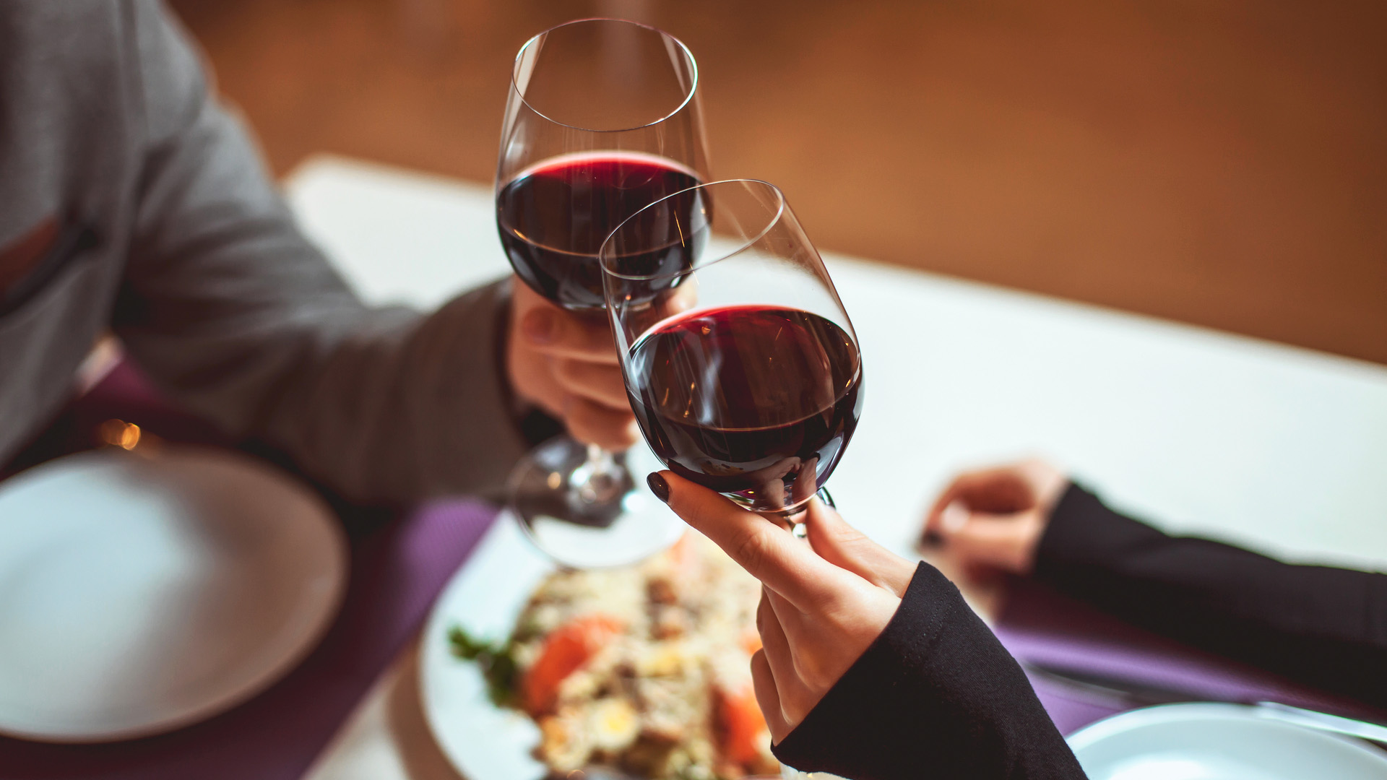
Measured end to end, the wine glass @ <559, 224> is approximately 22.5 cm.
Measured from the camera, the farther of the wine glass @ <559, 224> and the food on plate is the food on plate.
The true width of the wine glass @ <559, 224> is 7.2 cm.
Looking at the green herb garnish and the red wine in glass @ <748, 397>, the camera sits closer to the red wine in glass.
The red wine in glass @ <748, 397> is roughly 8.3 cm across.
